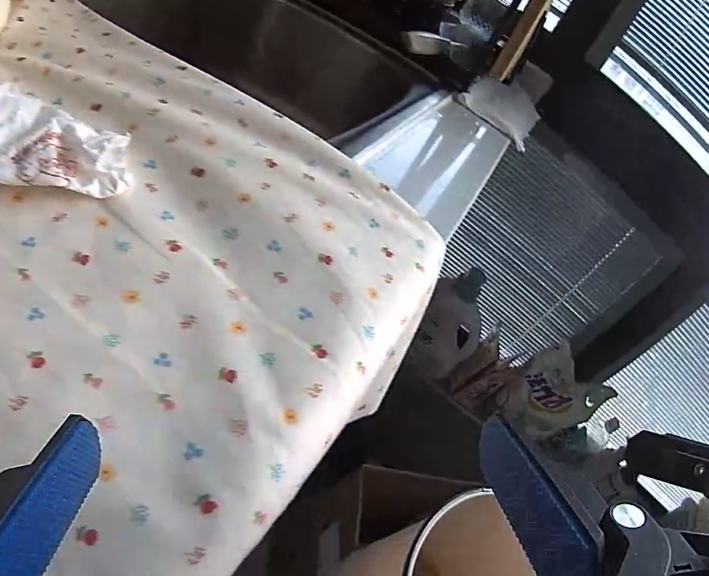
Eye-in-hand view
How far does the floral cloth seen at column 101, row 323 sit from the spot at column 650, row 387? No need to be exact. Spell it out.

forty-two inches

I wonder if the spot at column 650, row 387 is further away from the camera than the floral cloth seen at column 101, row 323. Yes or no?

yes

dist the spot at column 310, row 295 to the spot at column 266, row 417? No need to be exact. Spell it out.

three inches

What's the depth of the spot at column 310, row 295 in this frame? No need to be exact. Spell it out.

nine inches

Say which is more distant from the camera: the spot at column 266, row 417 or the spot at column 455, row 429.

the spot at column 455, row 429

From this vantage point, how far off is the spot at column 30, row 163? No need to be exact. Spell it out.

eight inches

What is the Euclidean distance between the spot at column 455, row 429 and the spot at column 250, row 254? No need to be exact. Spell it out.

thirty-six inches

